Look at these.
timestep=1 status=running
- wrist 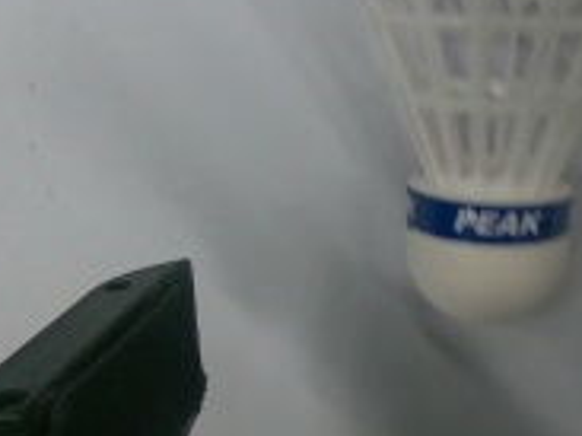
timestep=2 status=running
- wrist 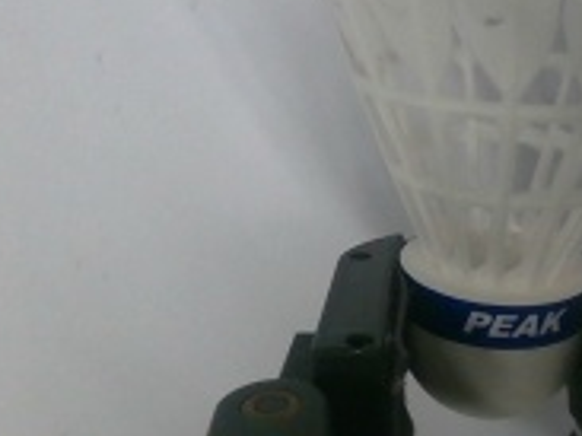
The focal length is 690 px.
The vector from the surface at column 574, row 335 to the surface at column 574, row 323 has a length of 2 millimeters.
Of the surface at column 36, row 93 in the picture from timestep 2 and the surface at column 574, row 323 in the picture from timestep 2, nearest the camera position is the surface at column 574, row 323 in the picture from timestep 2.
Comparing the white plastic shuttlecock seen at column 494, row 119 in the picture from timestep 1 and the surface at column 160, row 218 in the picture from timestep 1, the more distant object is the surface at column 160, row 218 in the picture from timestep 1.
